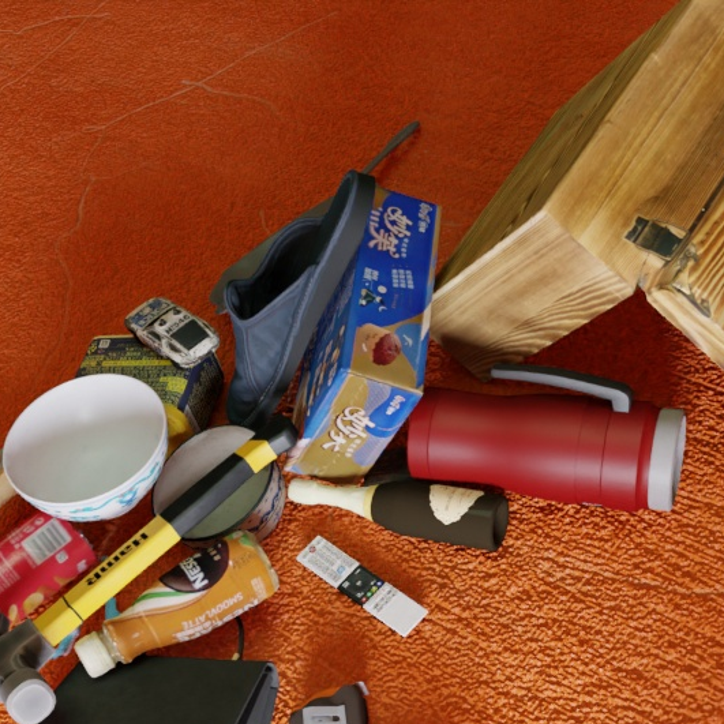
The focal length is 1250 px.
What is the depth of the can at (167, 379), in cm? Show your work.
Edges: (94, 338), (204, 429)
Physical size across the view ≈ 13.4 cm
Size in the image = √((204 - 94)² + (429 - 338)²) = 143 px
Distance = focal length · physical size / size in the image = 1250 · 13.4 / 143 = 117.1 cm
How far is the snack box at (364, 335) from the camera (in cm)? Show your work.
Edges: (396, 192), (343, 480)
Physical size across the view ≈ 24.7 cm
Size in the image = √((396 - 343)² + (480 - 192)²) = 293 px
Distance = focal length · physical size / size in the image = 1250 · 24.7 / 293 = 105.4 cm
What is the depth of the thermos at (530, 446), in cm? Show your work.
Edges: (412, 411), (684, 457)
Physical size across the view ≈ 21.2 cm
Size in the image = √((684 - 412)² + (457 - 411)²) = 276 px
Distance = focal length · physical size / size in the image = 1250 · 21.2 / 276 = 96.0 cm
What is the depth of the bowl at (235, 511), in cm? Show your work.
Edges: (151, 493), (285, 492)
Physical size across the view ≈ 11.5 cm
Size in the image = √((285 - 151)² + (493 - 492)²) = 134 px
Distance = focal length · physical size / size in the image = 1250 · 11.5 / 134 = 107.3 cm
